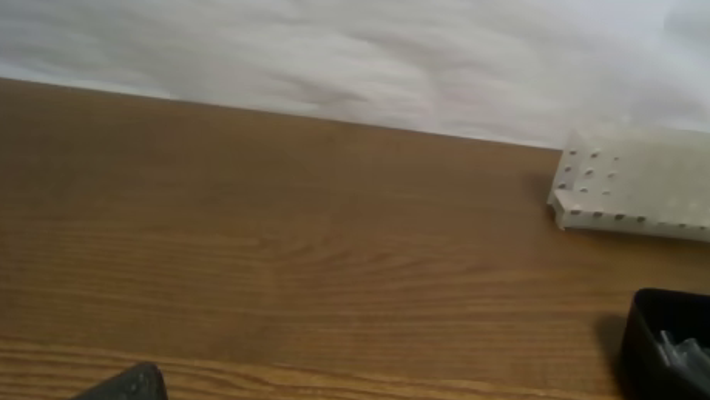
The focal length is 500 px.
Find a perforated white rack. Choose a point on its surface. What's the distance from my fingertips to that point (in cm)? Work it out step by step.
Where the fingertips would meet: pixel (407, 396), depth ≈ 9.6 cm
Perforated white rack: pixel (649, 179), depth ≈ 46.2 cm
Ahead = object depth - fingertip depth = 46.2 - 9.6 = 36.6 cm
Right of the fingertips ≈ 22.5 cm
Down from the fingertips ≈ -6.5 cm
Straight-line distance = √(ahead² + right² + down²) = √(36.6² + 22.5² + (-6.5)²) = 43.5 cm
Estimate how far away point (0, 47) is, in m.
0.595
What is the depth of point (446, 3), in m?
0.558
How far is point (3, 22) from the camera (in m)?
0.580
